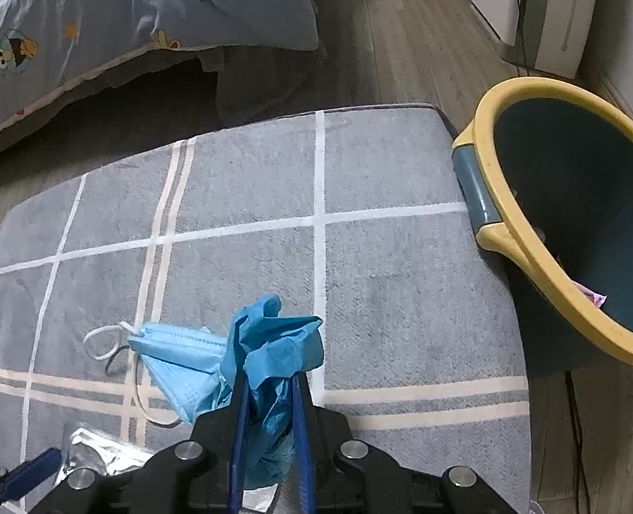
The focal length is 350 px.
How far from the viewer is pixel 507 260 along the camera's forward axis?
204mm

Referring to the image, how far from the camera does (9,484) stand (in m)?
0.112

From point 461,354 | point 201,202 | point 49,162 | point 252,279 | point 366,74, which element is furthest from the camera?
point 49,162

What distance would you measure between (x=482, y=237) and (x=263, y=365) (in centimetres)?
15.5

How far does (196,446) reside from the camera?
7.1cm

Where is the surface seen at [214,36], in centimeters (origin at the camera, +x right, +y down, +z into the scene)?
(-14.7, -36.0, 45.8)

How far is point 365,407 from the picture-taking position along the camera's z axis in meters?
0.178

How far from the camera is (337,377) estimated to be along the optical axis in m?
0.188

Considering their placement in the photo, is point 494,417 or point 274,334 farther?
point 494,417

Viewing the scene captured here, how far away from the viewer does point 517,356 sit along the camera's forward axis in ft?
0.579

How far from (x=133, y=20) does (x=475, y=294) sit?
0.640 metres

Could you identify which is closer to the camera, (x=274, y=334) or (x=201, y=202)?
(x=274, y=334)

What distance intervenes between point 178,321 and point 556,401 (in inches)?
18.10

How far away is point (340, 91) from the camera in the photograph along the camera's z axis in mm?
665

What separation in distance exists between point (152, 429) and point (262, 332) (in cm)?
13.3

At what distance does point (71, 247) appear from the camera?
26.8 cm

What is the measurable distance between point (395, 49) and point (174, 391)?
2.834ft

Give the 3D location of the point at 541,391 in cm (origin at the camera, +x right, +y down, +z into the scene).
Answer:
(30.2, 16.0, 36.1)

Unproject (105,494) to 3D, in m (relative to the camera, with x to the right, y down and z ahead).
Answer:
(-0.046, 0.053, 0.054)

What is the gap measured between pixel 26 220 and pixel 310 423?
1.333 feet

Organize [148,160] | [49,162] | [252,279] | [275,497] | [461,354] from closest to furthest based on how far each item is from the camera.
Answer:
[275,497], [461,354], [252,279], [148,160], [49,162]

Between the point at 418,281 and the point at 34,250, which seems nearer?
the point at 418,281

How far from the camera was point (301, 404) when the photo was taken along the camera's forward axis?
9.5 centimetres
